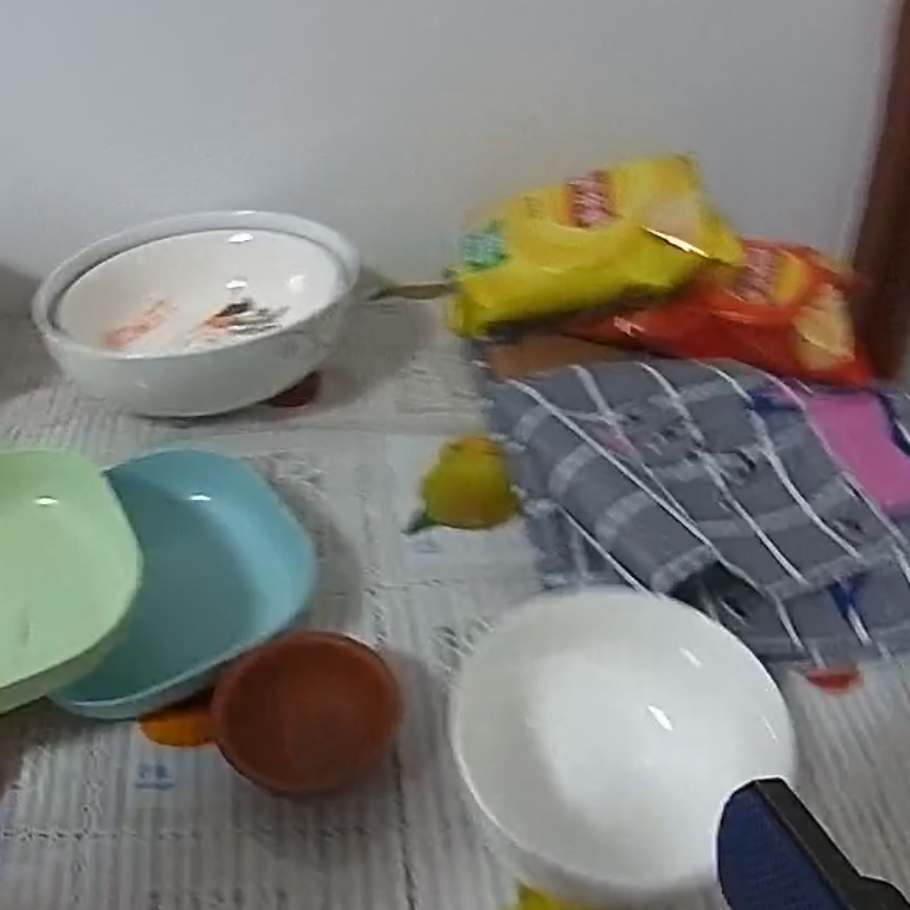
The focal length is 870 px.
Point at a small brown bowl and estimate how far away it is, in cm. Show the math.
Pixel: (309, 711)
Endpoints: (212, 714), (403, 714)
Size in the image = 403 - 212 = 191 px
Physical size ≈ 7.3 cm
Distance from the camera = focal length × physical size / size in the image = 870 × 7.3 / 191 = 33.3 cm
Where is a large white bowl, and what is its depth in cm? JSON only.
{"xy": [198, 320], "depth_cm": 56.4}
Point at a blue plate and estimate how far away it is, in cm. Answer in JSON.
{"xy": [211, 562], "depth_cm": 40.8}
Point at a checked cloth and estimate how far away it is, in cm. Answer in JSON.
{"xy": [757, 490], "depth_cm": 40.6}
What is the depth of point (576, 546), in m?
0.39
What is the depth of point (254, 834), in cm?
31.5
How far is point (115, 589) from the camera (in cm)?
34.2
